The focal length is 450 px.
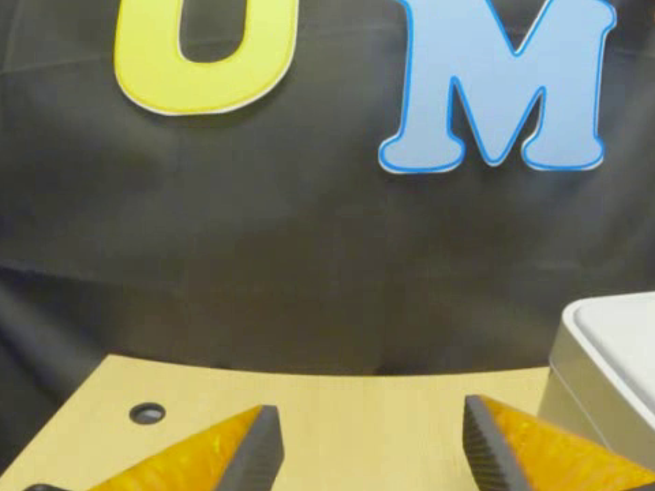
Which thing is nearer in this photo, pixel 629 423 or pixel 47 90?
pixel 629 423

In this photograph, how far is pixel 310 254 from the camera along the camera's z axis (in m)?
0.658

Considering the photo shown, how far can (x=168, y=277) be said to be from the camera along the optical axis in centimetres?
68.7

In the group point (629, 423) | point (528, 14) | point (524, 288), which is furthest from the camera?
point (524, 288)

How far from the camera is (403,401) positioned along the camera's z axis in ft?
2.203

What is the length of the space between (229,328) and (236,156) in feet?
1.048

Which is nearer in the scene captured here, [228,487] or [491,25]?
[228,487]

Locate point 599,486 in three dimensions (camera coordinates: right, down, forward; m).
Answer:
(0.068, 0.073, 0.080)

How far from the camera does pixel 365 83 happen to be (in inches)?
22.77

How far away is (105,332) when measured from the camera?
2.415 feet

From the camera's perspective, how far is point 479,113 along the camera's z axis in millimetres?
575

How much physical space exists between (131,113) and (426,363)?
26.33 inches

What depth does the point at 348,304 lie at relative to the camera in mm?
681

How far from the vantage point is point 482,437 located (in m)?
0.123

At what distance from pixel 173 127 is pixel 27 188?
329 millimetres

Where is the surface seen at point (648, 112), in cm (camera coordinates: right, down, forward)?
(53.0, -24.3, 54.8)

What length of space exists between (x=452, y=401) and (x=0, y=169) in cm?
93.6

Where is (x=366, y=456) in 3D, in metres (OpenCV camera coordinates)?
(0.048, 0.334, 0.543)

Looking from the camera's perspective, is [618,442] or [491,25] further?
[491,25]

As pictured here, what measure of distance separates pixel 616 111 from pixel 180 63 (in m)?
0.689

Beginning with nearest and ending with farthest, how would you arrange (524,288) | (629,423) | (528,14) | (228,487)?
(228,487) < (629,423) < (528,14) < (524,288)

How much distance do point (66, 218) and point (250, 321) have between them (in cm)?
38.1

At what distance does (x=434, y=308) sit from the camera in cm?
67.5
